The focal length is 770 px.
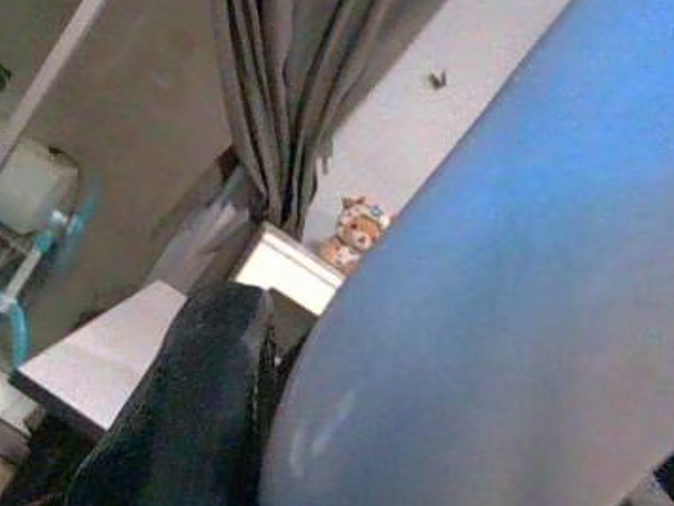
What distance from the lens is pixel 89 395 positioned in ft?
2.447

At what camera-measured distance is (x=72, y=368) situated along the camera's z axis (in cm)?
77.1

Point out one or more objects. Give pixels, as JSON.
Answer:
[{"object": "handle", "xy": [521, 271]}]

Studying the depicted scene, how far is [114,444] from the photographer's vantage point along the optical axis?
61 mm

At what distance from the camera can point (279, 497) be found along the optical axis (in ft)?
0.198

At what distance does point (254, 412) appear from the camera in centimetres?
6.8

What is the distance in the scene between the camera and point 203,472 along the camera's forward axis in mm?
58

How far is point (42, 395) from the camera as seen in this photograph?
698 millimetres

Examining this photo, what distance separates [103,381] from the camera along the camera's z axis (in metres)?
0.787
